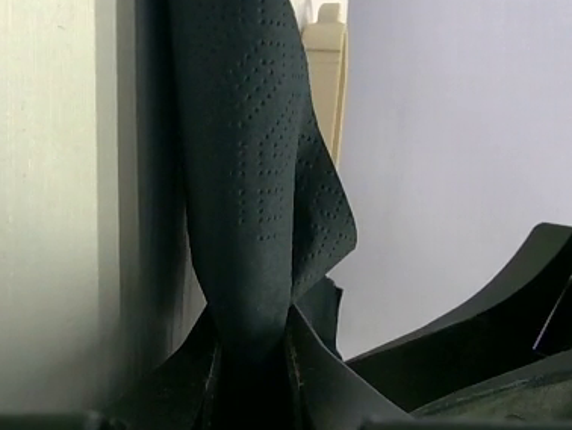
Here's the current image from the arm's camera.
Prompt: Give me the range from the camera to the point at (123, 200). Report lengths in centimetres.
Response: I'd estimate 10.9cm.

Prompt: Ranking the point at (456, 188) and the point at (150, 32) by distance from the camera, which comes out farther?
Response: The point at (456, 188) is further away.

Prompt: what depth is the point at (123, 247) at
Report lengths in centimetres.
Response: That's 11.1cm.

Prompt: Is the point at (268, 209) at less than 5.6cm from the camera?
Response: no

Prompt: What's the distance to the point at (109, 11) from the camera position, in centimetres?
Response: Roughly 10.0cm.

